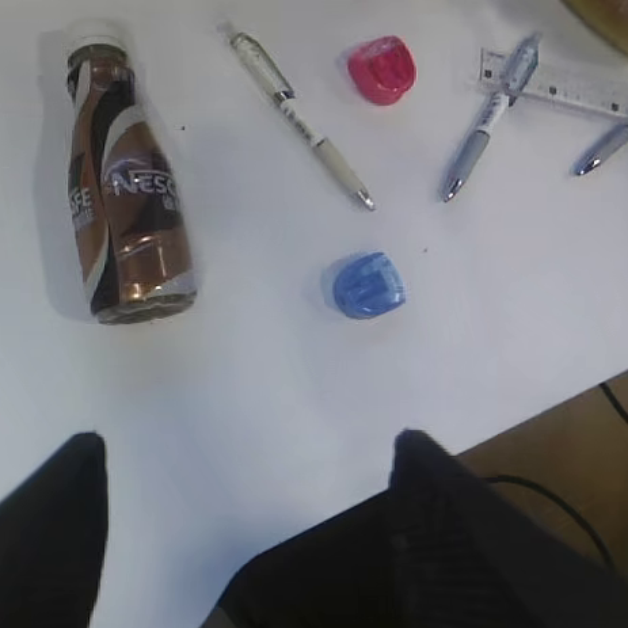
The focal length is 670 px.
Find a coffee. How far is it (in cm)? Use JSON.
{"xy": [122, 189], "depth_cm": 33.4}
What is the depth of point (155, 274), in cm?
33.1
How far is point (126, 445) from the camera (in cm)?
37.3
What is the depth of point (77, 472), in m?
0.100
